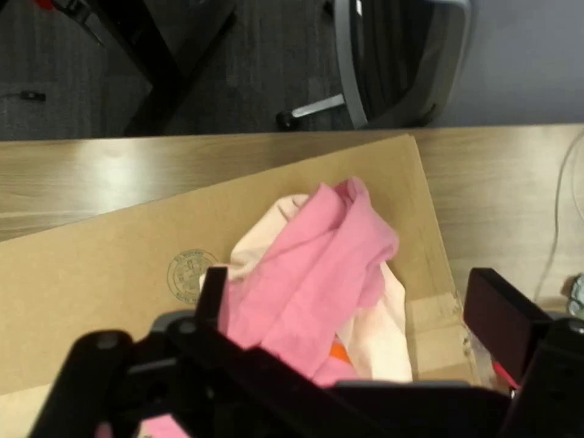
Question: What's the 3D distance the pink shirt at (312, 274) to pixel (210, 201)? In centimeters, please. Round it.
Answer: Roughly 13 cm

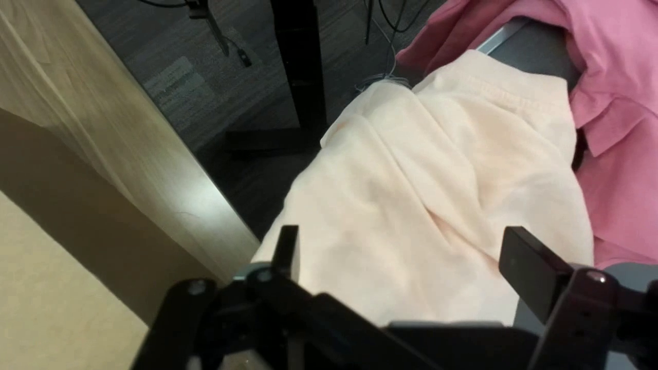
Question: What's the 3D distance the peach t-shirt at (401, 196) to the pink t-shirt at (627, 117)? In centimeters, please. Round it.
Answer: Roughly 14 cm

